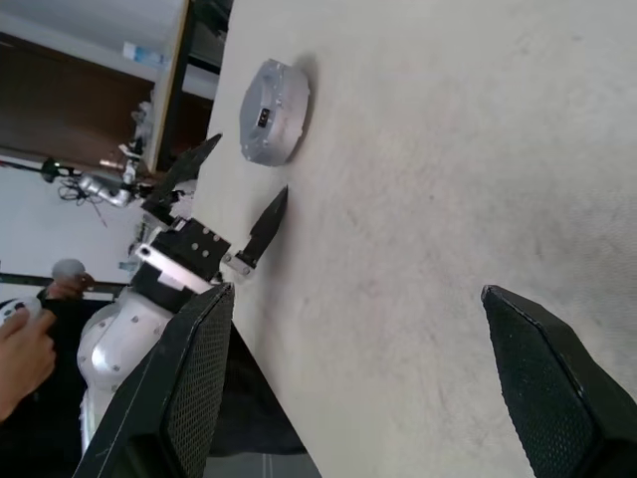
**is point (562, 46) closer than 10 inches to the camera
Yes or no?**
yes

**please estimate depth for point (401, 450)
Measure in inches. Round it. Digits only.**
7

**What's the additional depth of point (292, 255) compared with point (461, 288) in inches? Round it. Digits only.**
5

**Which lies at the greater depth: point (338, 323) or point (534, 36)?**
point (338, 323)

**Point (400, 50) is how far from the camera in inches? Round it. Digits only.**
8

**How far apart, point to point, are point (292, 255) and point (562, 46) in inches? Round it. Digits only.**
8

